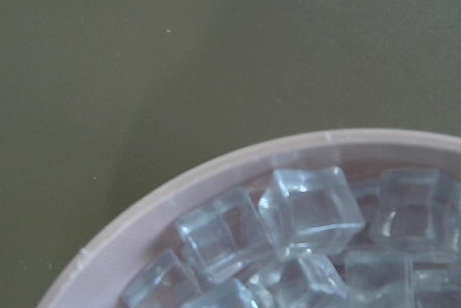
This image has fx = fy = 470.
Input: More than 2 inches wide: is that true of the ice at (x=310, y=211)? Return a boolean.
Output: False
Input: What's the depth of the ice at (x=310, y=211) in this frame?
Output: Close to 14.3 centimeters.
